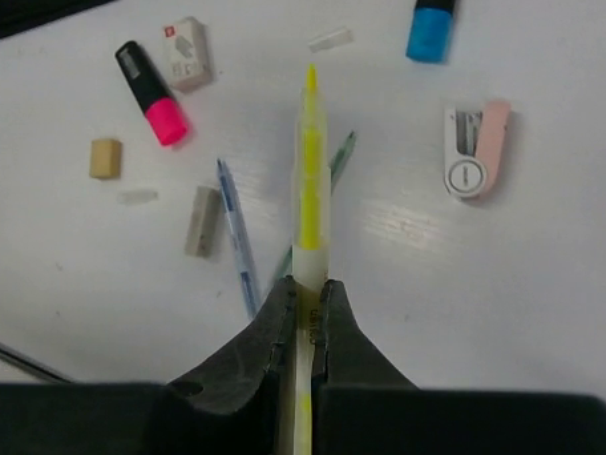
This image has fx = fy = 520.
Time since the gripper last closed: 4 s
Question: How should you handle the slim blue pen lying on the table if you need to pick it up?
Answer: Grip it gently around the middle of its barrel, with the fingers closing across its narrow width.

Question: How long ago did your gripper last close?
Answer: My gripper last closed 4 seconds ago.

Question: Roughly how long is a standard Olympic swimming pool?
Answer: 50 metres

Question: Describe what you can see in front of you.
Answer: A dark gripper holds a yellow and white pen-like object above a pale table scattered with small stationery items, including a black and pink highlighter and a slim blue pen.

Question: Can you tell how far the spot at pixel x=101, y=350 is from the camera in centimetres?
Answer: 44.2 cm

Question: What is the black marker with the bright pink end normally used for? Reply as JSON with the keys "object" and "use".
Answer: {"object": "pink highlighter", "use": "highlighting text"}

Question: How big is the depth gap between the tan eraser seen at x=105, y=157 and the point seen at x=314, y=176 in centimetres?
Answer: 32.0 cm

